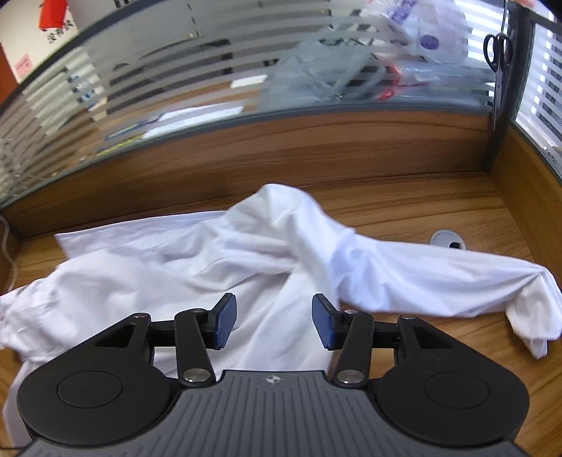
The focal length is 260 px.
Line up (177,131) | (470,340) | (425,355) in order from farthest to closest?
(177,131) → (470,340) → (425,355)

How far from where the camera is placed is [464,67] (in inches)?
9.53

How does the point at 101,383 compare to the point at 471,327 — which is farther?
the point at 471,327

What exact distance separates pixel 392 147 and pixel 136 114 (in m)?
0.390

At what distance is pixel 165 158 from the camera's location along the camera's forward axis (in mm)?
363

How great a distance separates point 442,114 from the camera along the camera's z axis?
28.3 cm

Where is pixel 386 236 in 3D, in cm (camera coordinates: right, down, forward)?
(14.8, -0.3, 31.6)

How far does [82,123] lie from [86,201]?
0.554 feet

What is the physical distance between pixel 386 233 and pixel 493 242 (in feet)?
0.563

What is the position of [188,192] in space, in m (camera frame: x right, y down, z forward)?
(-0.137, -0.077, 0.411)

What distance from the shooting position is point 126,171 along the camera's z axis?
37.8cm

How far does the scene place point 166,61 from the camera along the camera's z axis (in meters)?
0.286

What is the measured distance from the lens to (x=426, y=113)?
11.29 inches

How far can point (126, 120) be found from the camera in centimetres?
33.7

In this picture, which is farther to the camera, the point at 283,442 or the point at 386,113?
the point at 386,113

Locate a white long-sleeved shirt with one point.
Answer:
(217,259)

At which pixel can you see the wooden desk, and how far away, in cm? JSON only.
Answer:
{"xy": [421, 204], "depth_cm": 33.1}

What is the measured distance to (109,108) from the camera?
1.035 feet

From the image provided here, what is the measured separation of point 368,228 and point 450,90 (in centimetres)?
25.4

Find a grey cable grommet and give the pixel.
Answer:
(446, 239)
